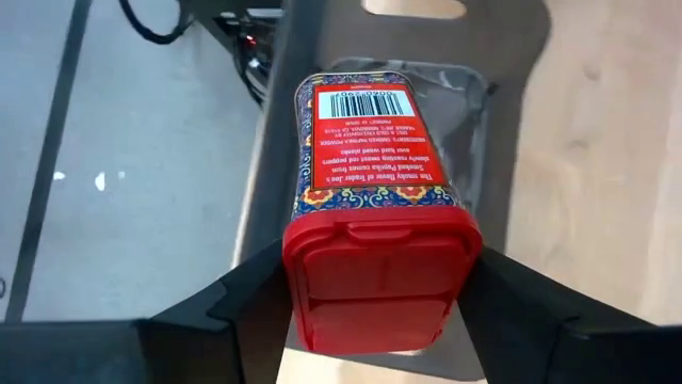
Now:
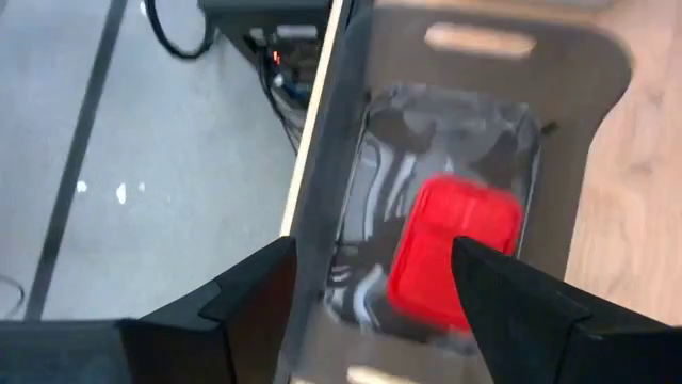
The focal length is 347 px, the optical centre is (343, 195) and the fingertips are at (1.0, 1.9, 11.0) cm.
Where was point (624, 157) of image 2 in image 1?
[565, 133]
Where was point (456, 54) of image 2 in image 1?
[398, 21]
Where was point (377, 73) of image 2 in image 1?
[330, 45]
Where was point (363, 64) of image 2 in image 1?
[315, 38]
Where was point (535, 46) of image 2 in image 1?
[467, 10]
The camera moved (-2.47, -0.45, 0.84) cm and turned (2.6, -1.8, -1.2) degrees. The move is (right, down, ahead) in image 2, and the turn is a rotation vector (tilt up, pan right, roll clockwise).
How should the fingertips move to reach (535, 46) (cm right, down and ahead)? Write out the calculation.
In image 1: (467, 10)
Lens distortion: small
Without the rotation = (467, 10) rotated by (-2.6, 1.8, 1.2) degrees = (480, 30)
Parallax in x = 480 - 535 = -55 px
Pixels from centre = 480 - 343 = 137 px
Depth = (focal length · move right - pixels from centre · move ahead) / parallax = (347 · (-2.47) - 137 · 0.84) / (-55) = (-857.09 - 115.08) / (-55) = -972.17 / (-55) = 17.7 cm
Right of the camera = (x - centre x) · depth / focal length = (535 - 343) · 17.7 / 347 = 9.8 cm
Down from the camera = (y - centre y) · depth / focal length = (46 - 195) · 17.7 / 347 = -7.6 cm
From the fingertips = (right, down, depth) - fingertips = (9.8, -7.6, 17.7) - (1.0, 1.9, 11.0) = (8.8, -9.5, 6.7) cm
Would closing now pinch that exact spot? no
